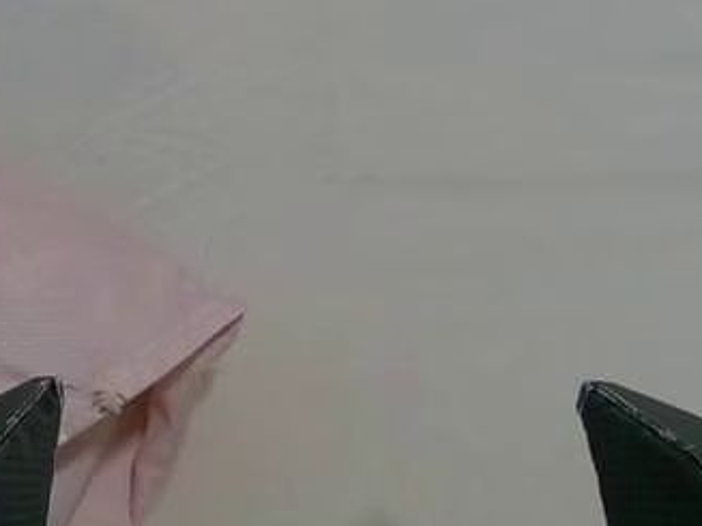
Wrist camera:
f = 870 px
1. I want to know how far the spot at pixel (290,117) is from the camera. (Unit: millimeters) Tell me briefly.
The depth of the spot at pixel (290,117) is 280 millimeters.
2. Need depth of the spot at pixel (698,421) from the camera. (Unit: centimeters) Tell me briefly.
The distance from the camera to the spot at pixel (698,421) is 10.0 centimeters.
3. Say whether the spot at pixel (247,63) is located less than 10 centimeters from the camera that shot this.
no
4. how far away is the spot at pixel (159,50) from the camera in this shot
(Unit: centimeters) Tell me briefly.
Along the camera's viewing axis, the spot at pixel (159,50) is 30.9 centimeters out.
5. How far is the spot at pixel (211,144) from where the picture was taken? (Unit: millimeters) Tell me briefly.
The camera is separated from the spot at pixel (211,144) by 274 millimeters.
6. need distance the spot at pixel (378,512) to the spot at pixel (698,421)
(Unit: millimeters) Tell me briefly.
Between the spot at pixel (378,512) and the spot at pixel (698,421), the distance is 101 millimeters.
